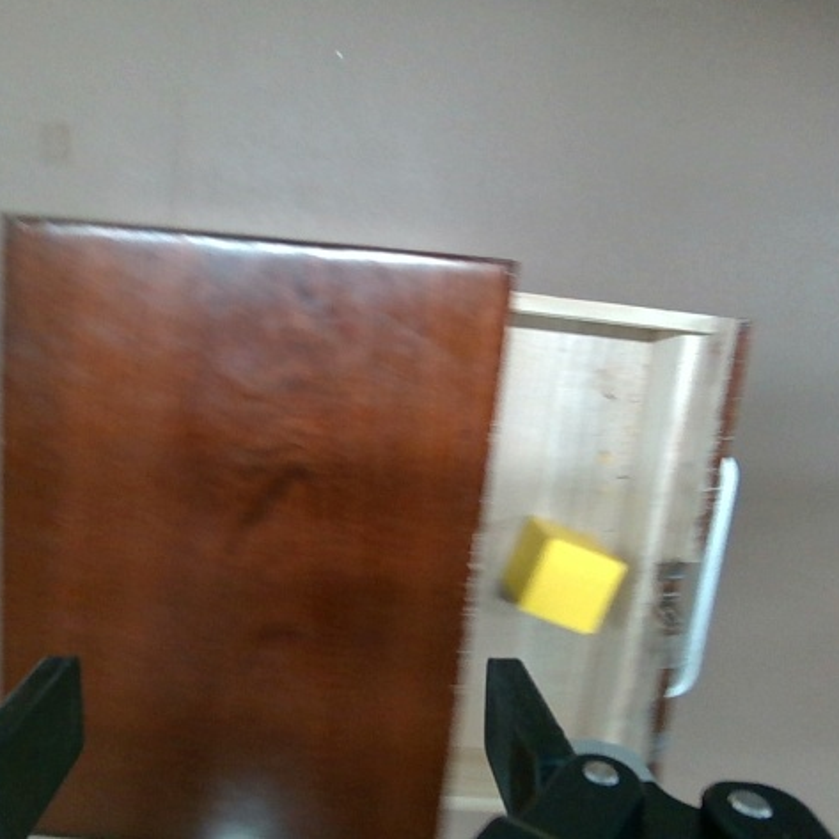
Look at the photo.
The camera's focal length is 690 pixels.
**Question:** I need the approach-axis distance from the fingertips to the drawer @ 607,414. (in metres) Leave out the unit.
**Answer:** 0.283

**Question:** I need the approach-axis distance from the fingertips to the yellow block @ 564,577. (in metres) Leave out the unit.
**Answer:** 0.239

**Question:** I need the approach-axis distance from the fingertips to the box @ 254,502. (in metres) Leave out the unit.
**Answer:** 0.195

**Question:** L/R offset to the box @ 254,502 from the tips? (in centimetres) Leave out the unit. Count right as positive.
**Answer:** -2.8

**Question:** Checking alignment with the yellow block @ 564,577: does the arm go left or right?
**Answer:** right

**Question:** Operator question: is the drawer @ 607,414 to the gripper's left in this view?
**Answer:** No

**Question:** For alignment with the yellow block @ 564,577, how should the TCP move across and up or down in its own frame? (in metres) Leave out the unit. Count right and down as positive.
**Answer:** (0.150, 0.052)

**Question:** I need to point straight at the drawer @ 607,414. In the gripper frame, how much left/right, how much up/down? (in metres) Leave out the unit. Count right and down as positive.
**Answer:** (0.190, -0.042)

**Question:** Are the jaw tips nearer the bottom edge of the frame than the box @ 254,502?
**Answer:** Yes

